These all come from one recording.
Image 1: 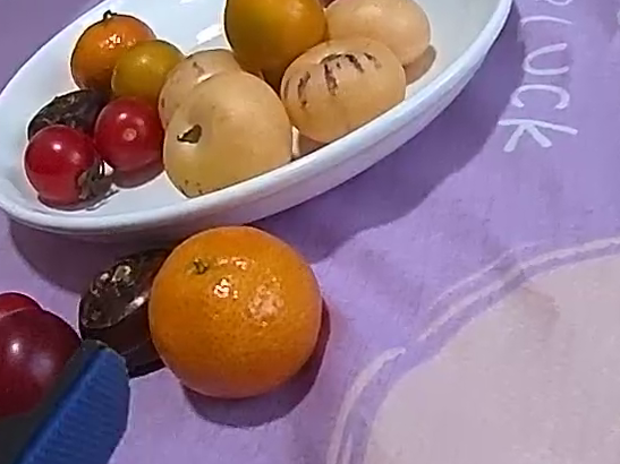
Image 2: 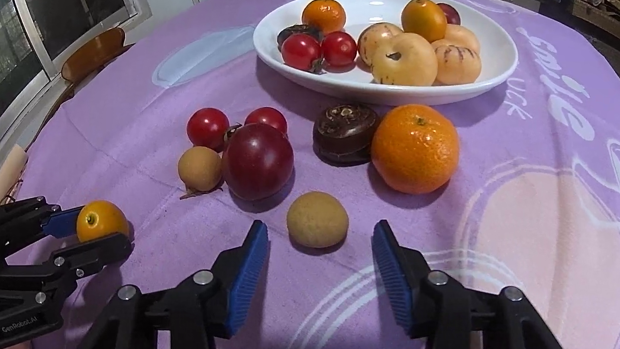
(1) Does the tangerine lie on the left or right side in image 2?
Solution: Right
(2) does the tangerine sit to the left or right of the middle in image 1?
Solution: Left
